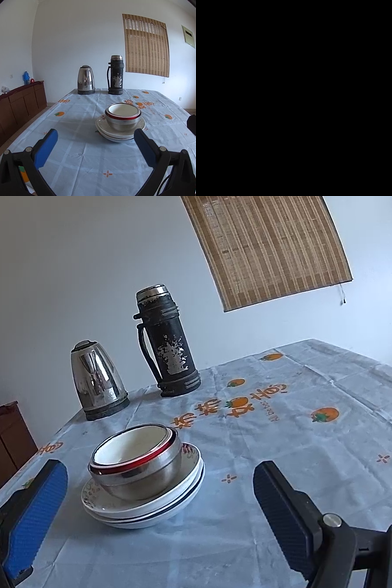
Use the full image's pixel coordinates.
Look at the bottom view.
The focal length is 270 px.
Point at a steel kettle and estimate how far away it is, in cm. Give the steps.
Pixel: (96, 385)
Endpoints: (75, 386), (117, 369)
Size in the image = sqrt((117 - 75)**2 + (386 - 369)**2) = 45 px
Real size ~ 14.9 cm
Depth = focal length * real size / size in the image = 270 * 14.9 / 45 = 89.4 cm
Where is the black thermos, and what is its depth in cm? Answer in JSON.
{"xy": [167, 352], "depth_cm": 78.3}
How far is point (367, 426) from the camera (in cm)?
32.3
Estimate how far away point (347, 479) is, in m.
0.255
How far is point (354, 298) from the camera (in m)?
1.718
